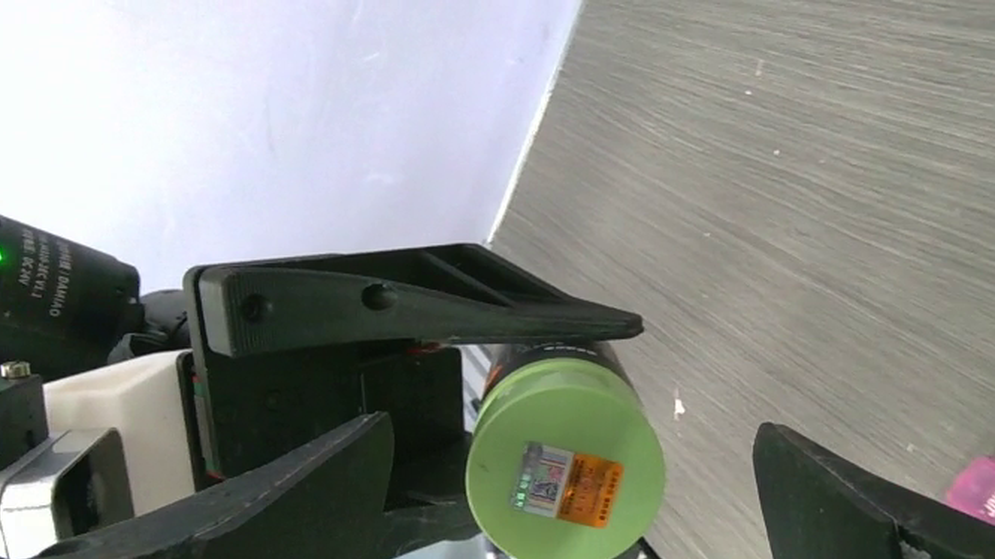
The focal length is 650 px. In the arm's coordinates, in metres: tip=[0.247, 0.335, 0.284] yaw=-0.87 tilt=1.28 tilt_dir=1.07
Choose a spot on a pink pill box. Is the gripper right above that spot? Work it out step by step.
Pink pill box: pixel (992, 493)
Going straight down, the gripper lands at: (975, 470)
Gap right in the picture: about 0.005 m
Gap up in the picture: about -0.011 m
Picture right, in the arm's axes = (cos(yaw), sin(yaw)) = (cos(-0.87), sin(-0.87)) = (0.645, -0.764)
Picture up, in the arm's axes = (-sin(yaw), cos(yaw)) = (0.764, 0.645)
Move = gap right * picture right + gap up * picture up = 0.005 * (0.645, -0.764) + (-0.011) * (0.764, 0.645) = (-0.005, -0.011) m
Goal = tip + move = (0.247, 0.335) + (-0.005, -0.011) = (0.242, 0.324) m
Length of the move = sqrt((-0.005)^2 + (-0.011)^2) = 0.012 m
Lined up (within 0.02 m)? 0.012 < 0.02, so yes
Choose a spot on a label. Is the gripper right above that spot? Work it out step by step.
Label: pixel (569, 482)
Going straight down, the gripper lands at: (975, 470)
Gap right in the picture: about -0.010 m
Gap up in the picture: about -0.011 m
Picture right, in the arm's axes = (cos(yaw), sin(yaw)) = (cos(-0.87), sin(-0.87)) = (0.645, -0.764)
Picture up, in the arm's axes = (-sin(yaw), cos(yaw)) = (0.764, 0.645)
Move = gap right * picture right + gap up * picture up = -0.010 * (0.645, -0.764) + (-0.011) * (0.764, 0.645) = (-0.015, 0.001) m
Goal = tip + move = (0.247, 0.335) + (-0.015, 0.001) = (0.232, 0.336) m
Length of the move = sqrt((-0.015)^2 + 0.001^2) = 0.015 m
Lined up (within 0.02 m)? 0.015 < 0.02, so yes
